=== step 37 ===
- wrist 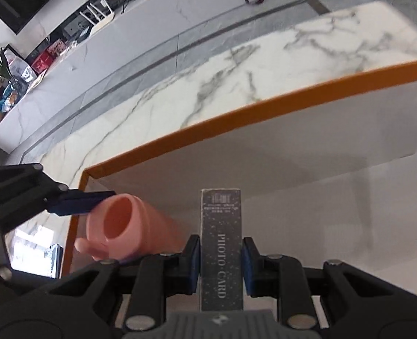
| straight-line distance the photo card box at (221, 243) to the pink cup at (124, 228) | 10 centimetres |
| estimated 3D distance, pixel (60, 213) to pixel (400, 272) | 26 centimetres |
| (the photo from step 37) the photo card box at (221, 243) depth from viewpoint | 13 centimetres |
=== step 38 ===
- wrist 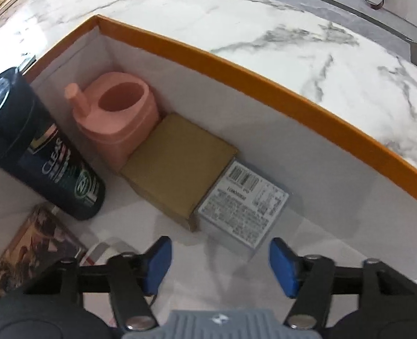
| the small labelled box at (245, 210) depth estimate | 16 centimetres |
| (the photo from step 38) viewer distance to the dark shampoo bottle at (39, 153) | 13 centimetres |
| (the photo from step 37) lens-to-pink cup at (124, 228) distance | 20 centimetres |
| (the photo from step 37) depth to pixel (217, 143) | 20 centimetres |
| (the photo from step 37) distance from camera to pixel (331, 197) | 23 centimetres |
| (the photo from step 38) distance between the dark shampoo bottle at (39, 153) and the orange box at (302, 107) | 13 centimetres |
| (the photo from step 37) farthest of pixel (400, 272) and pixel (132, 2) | pixel (132, 2) |
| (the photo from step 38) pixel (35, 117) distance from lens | 12 centimetres |
